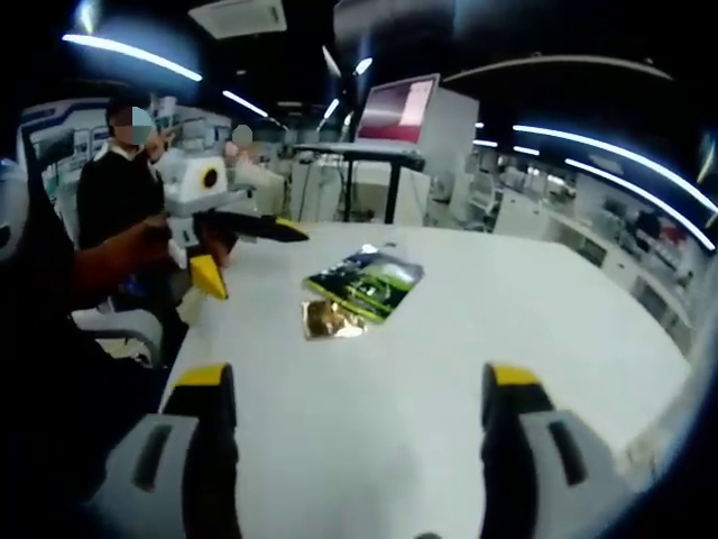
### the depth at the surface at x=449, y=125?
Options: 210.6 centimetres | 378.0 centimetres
378.0 centimetres

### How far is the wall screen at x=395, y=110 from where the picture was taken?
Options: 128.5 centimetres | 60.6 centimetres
60.6 centimetres

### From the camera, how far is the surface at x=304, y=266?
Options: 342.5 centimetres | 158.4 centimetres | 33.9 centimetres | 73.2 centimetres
33.9 centimetres

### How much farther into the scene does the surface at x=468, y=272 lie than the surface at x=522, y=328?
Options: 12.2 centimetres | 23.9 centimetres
12.2 centimetres

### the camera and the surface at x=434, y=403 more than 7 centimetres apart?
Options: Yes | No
Yes

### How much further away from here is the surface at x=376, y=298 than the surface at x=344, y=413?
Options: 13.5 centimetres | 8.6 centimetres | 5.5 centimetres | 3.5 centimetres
13.5 centimetres

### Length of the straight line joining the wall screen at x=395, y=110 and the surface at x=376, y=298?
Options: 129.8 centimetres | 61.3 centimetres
61.3 centimetres

